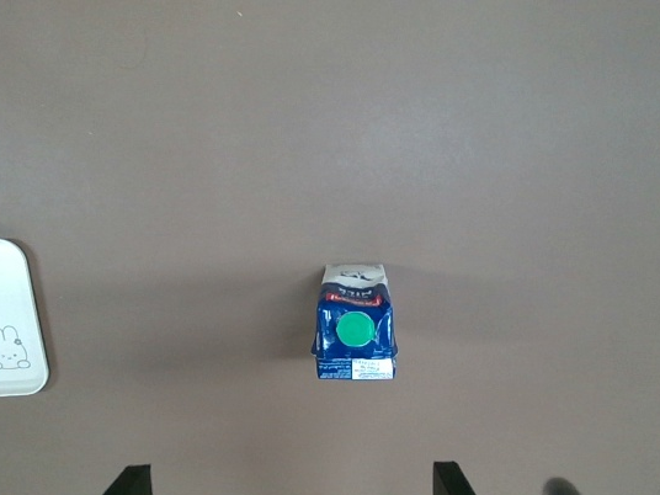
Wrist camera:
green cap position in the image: x=354, y=330
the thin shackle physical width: no thin shackle visible
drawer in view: NO
